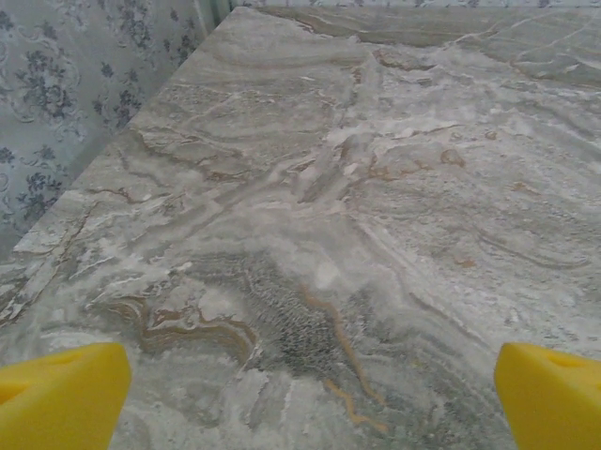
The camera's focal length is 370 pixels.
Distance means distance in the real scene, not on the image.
- how far the point at column 514, row 370 from the point at column 177, row 27
- About 17.0 in.
- What distance separates the point at column 361, row 216 from the camera?
- About 7.9 in.
- What depth does the camera see the point at column 131, row 144 at?
- About 10.4 in.
- What is the Euclidean distance between the point at column 361, row 216 and the point at column 377, row 235?
- About 0.6 in.
- please estimate depth for the point at column 514, row 370
- About 3.4 in.
- Kindly provide the distance between the point at column 131, row 144 and the point at column 407, row 109.
- About 7.8 in.
- 4 in — is the point at column 380, row 179 closer than that to the camera? Answer yes or no.
- No.
- What's the depth to the point at column 407, row 109?
- About 10.1 in.
